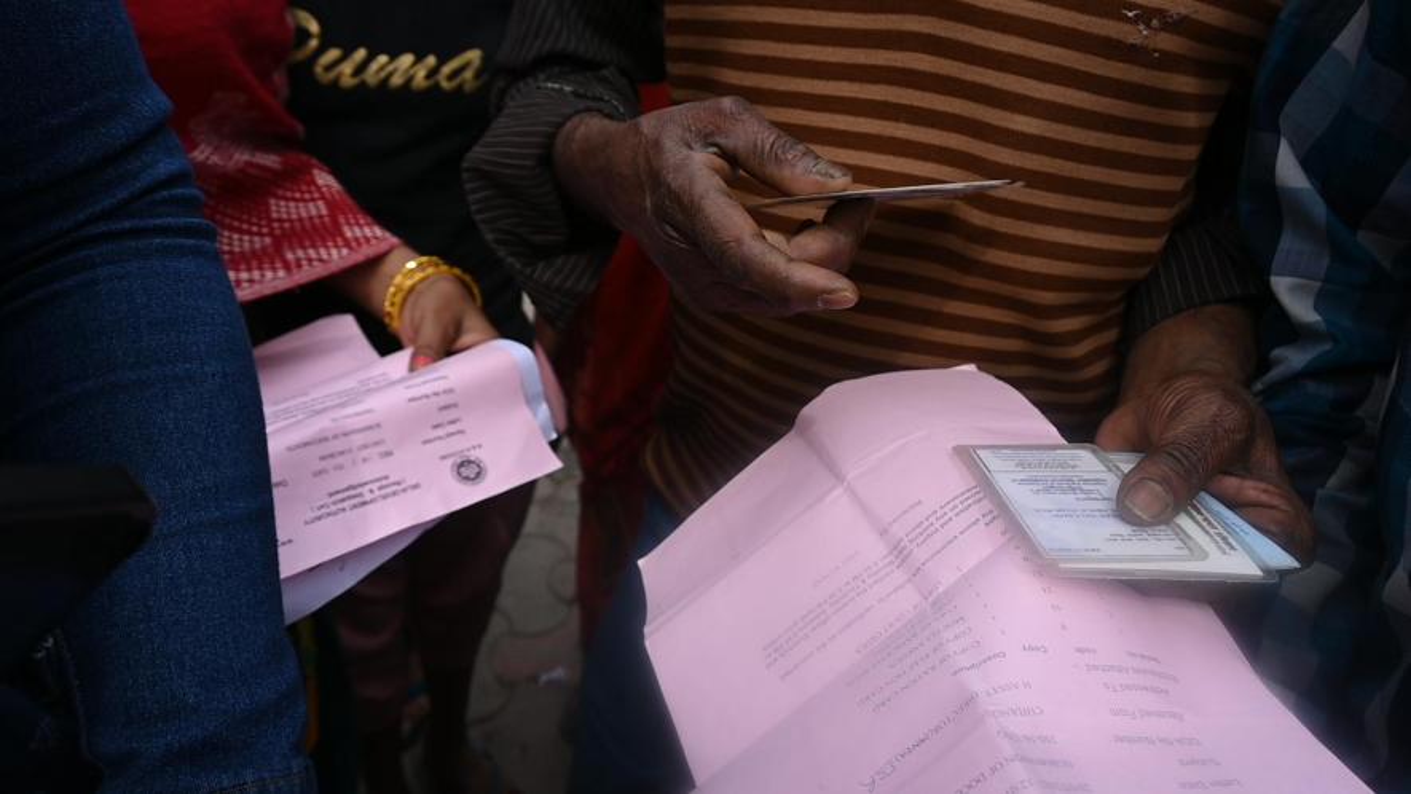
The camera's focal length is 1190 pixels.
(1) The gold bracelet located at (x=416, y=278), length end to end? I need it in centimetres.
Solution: 6.1 centimetres
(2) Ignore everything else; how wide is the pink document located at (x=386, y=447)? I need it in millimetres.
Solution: 168 millimetres
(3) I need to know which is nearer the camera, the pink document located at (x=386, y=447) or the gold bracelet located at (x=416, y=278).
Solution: The pink document
